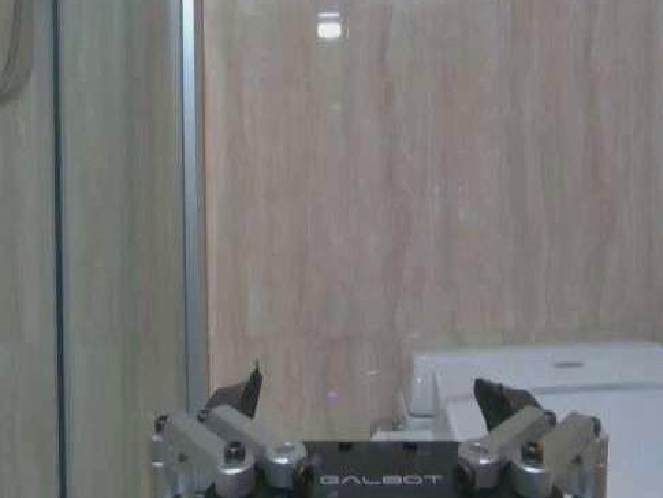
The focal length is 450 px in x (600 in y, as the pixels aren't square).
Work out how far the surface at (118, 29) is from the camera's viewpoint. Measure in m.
0.61 meters
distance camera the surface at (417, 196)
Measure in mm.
856 millimeters
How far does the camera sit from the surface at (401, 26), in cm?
86 centimeters
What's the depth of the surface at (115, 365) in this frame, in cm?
58 centimeters
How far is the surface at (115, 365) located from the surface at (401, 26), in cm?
67 centimeters
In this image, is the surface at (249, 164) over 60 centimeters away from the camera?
yes
